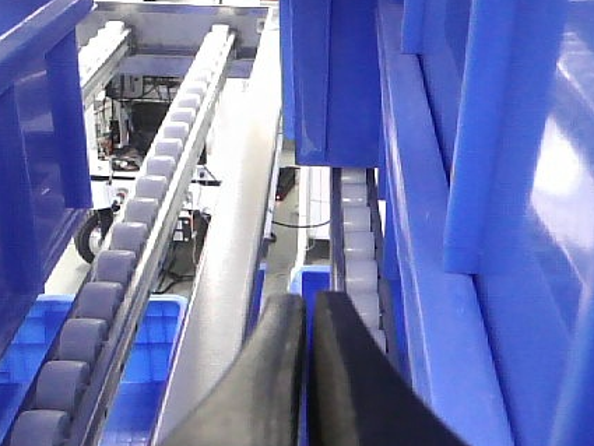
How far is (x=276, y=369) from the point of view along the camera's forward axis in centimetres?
9.0

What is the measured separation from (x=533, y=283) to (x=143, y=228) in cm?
39.9

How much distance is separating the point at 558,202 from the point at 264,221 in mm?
360

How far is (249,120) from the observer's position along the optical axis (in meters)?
0.638

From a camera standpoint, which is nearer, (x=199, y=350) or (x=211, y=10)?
(x=199, y=350)

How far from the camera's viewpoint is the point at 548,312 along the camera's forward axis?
14.8 cm

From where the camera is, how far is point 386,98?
33.9 cm

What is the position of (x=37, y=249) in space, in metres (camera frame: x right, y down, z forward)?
(-0.155, 0.015, 0.420)

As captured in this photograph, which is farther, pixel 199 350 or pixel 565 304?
pixel 199 350

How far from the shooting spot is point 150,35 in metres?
0.983

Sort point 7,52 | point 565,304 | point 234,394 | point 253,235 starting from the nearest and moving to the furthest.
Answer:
point 234,394, point 565,304, point 7,52, point 253,235

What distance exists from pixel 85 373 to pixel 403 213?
0.227 meters

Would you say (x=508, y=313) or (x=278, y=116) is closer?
(x=508, y=313)

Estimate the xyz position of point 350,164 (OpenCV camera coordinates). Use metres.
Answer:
(0.046, -0.051, 0.590)

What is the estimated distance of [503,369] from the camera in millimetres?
177

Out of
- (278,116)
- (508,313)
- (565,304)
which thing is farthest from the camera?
(278,116)

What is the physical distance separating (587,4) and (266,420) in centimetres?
10.0

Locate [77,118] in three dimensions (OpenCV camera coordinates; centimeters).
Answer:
(-14.8, -7.1, 46.5)

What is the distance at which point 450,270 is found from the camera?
0.205m

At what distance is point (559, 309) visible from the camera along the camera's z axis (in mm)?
142

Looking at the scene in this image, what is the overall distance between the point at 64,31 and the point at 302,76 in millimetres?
198

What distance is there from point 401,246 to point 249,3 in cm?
79.8

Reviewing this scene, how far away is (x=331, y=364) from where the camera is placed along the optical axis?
9.3 cm
